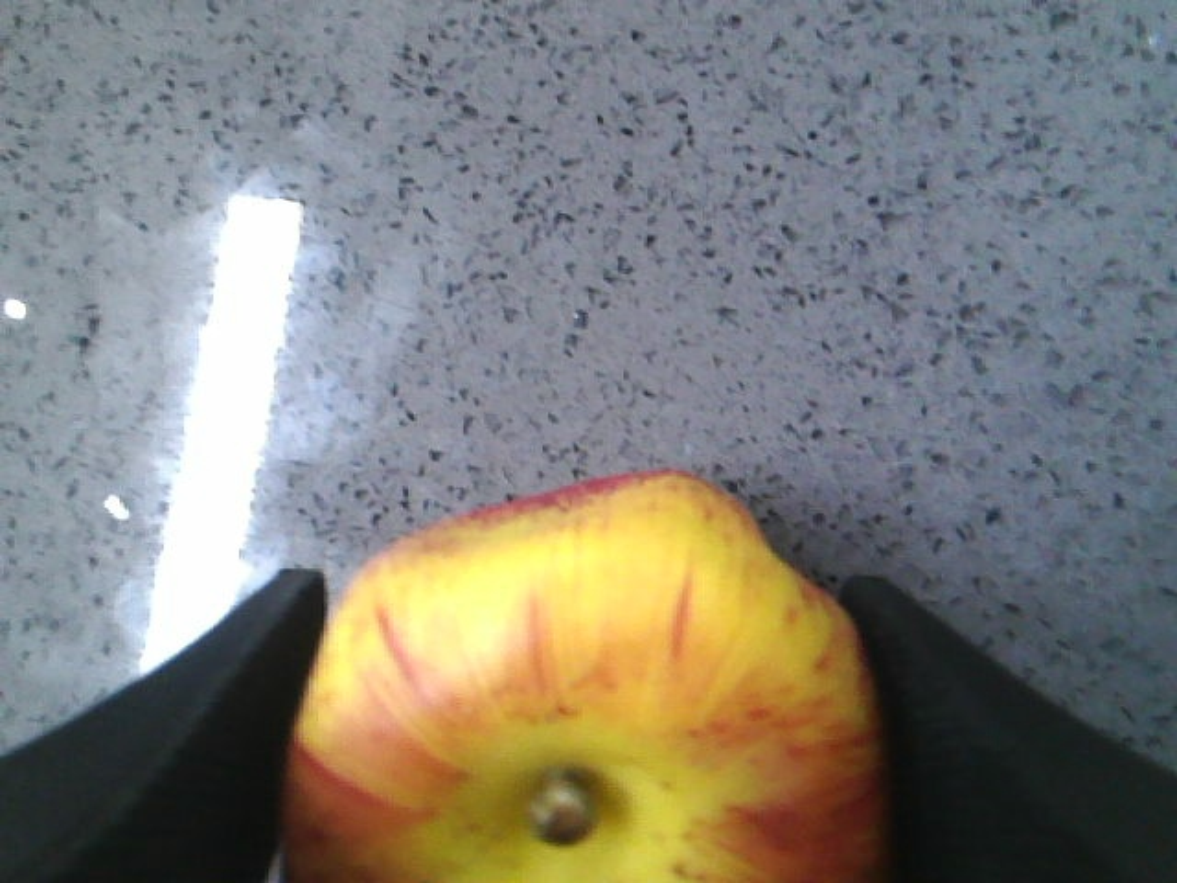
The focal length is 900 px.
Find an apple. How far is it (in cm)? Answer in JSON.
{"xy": [582, 681], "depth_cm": 8.3}
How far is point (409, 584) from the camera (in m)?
0.090
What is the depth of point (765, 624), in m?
0.086
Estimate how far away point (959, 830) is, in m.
0.078
